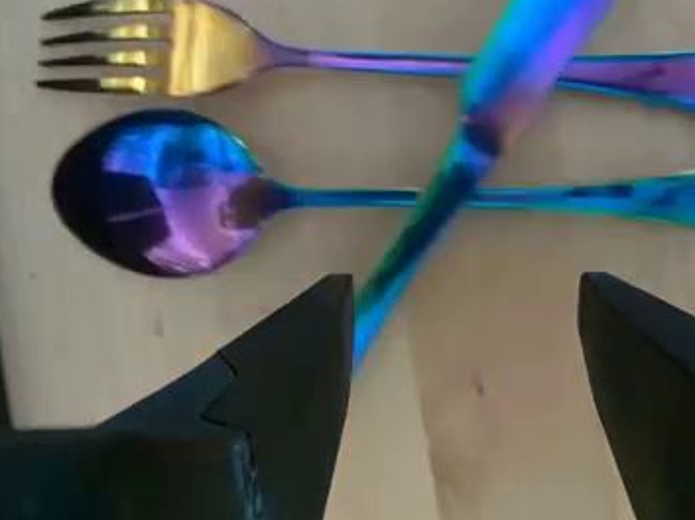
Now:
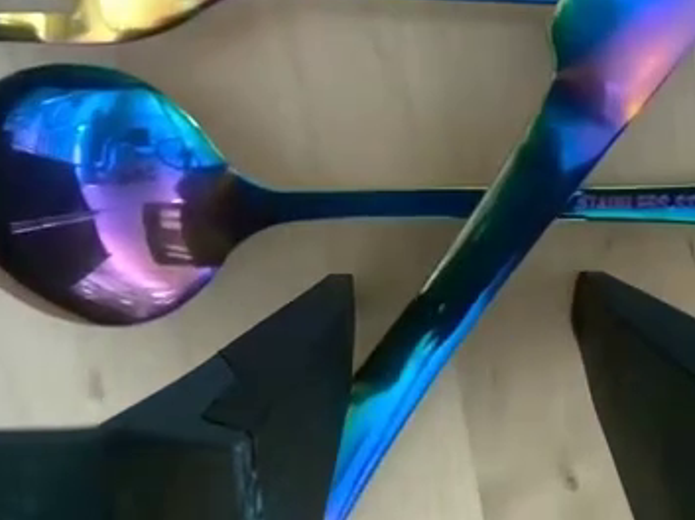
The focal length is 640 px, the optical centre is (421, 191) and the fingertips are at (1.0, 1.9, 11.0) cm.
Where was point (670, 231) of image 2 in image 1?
[540, 215]
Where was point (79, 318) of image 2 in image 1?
[149, 274]
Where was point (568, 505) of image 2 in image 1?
[477, 406]
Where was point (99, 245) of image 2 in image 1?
[166, 227]
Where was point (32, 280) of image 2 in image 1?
[115, 254]
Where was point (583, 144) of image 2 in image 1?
[477, 165]
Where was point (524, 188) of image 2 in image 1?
[442, 191]
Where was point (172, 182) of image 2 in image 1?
[220, 185]
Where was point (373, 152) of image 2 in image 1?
[355, 165]
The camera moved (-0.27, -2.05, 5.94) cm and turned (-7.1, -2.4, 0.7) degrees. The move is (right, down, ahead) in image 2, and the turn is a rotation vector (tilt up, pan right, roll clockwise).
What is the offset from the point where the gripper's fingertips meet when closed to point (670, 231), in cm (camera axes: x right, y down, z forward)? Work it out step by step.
In image 1: (540, 215)
Lens distortion: small
With the camera's turn undone = (540, 215) rotated by (7.1, 2.4, -0.7) degrees = (568, 134)
Parallax in x = 568 - 670 = -102 px
Pixels from centre = 568 - 421 = 147 px
Depth = (focal length * move right - pixels from centre * move ahead) / parallax = (640 * (-0.27) - 147 * 5.94) / (-102) = (-172.8 - 873.18) / (-102) = -1045.98 / (-102) = 10.3 cm
Right of the camera = (x - centre x) * depth / focal length = (670 - 421) * 10.3 / 640 = 4.0 cm
Down from the camera = (y - centre y) * depth / focal length = (231 - 191) * 10.3 / 640 = 0.6 cm
Offset = (right, down, depth) - fingertips = (4.0, 0.6, 10.3) - (1.0, 1.9, 11.0) = (3.0, -1.3, -0.7) cm
Is that point where the fingertips would close? maybe
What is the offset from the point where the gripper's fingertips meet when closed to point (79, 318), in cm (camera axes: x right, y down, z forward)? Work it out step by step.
In image 1: (149, 274)
Lens distortion: small
With the camera's turn undone = (149, 274) rotated by (7.1, 2.4, -0.7) degrees = (183, 197)
Parallax in y = 197 - 318 = -121 px
Pixels from centre = 197 - 191 = 6 px
Depth = (focal length * move down - pixels from centre * move ahead) / parallax = (640 * (-2.05) - 6 * 5.94) / (-121) = (-1312 - 35.64) / (-121) = -1347.64 / (-121) = 11.1 cm
Right of the camera = (x - centre x) * depth / focal length = (79 - 421) * 11.1 / 640 = -5.9 cm
Down from the camera = (y - centre y) * depth / focal length = (318 - 191) * 11.1 / 640 = 2.2 cm
Offset = (right, down, depth) - fingertips = (-5.9, 2.2, 11.1) - (1.0, 1.9, 11.0) = (-6.9, 0.3, 0.1) cm
Is that point where the fingertips would close? no
